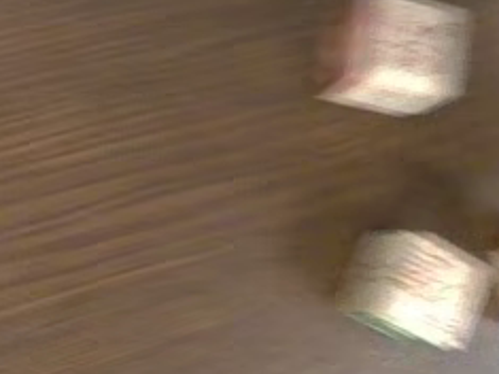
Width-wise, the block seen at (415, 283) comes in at 35 millimetres.
